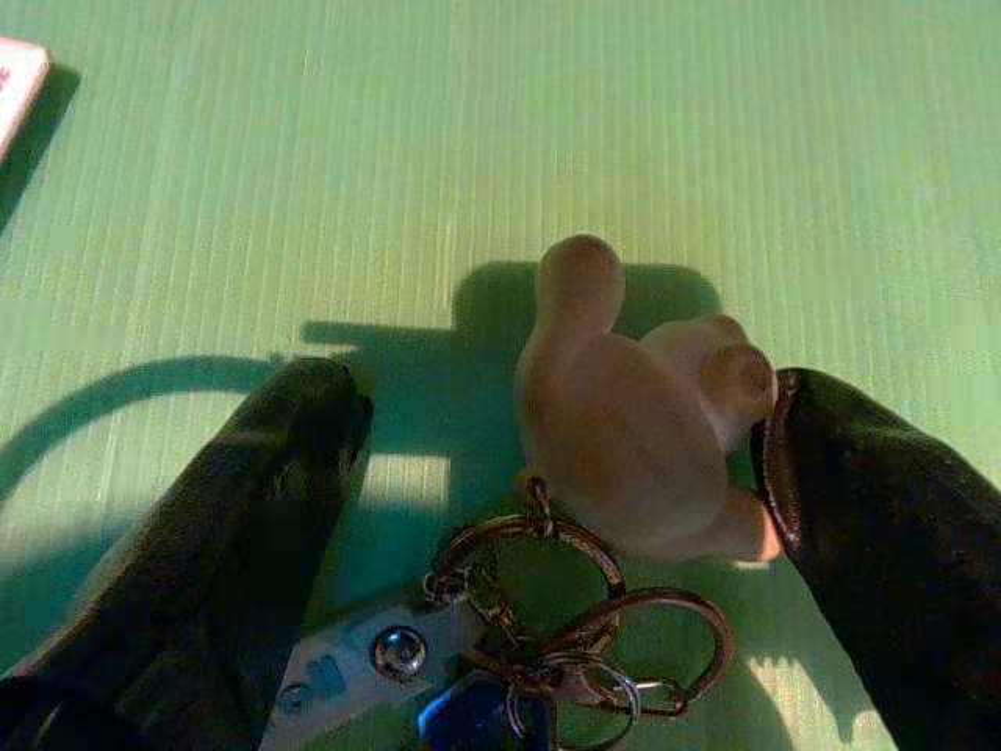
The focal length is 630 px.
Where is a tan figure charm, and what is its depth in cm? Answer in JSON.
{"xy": [634, 415], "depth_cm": 9.0}
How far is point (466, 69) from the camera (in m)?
0.128
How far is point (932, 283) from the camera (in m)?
0.124
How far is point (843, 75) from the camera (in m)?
0.135
